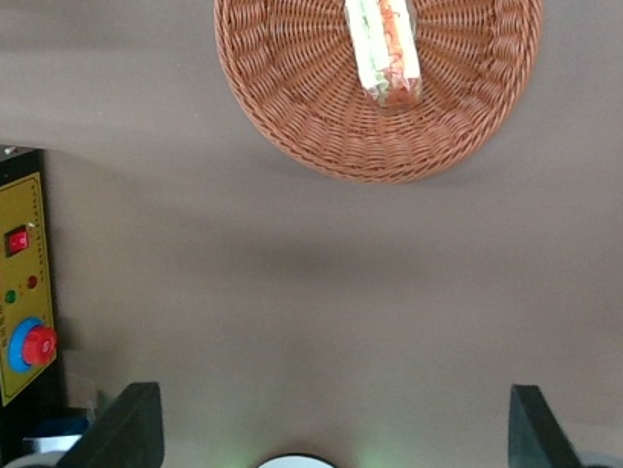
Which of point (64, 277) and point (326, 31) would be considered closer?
point (326, 31)

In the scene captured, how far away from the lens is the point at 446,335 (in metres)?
0.668

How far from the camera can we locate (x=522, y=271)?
625 mm

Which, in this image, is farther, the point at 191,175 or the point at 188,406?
the point at 188,406

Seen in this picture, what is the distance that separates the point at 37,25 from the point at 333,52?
0.306 m

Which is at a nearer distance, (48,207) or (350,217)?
(350,217)

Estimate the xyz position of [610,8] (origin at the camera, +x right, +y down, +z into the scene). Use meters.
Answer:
(0.281, -0.213, 0.518)

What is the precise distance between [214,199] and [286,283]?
0.403 feet

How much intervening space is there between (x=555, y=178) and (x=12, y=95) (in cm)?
57.6

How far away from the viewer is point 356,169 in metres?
0.568

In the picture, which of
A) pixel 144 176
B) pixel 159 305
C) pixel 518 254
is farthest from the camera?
pixel 159 305

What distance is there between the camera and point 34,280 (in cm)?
67.7

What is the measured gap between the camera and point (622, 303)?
0.617 metres

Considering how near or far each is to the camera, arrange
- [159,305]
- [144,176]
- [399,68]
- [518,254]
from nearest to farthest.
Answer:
[399,68]
[518,254]
[144,176]
[159,305]

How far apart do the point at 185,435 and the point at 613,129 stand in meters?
0.621

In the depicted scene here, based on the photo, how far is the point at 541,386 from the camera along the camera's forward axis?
2.197 feet

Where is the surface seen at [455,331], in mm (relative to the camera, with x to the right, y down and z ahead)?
(164, 110, 664)

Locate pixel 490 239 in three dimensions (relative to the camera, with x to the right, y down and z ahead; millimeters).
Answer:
(193, 6, 619)

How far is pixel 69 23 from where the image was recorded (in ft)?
2.037

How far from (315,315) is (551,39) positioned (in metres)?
0.390

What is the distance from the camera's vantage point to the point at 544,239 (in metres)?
0.608

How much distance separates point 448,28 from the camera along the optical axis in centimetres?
54.2

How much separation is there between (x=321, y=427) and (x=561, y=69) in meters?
0.498
